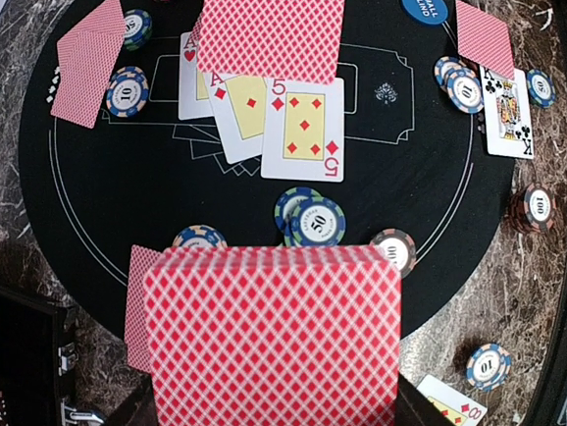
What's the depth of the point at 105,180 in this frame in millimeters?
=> 258
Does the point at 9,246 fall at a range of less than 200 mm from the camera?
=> no
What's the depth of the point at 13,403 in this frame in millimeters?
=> 231
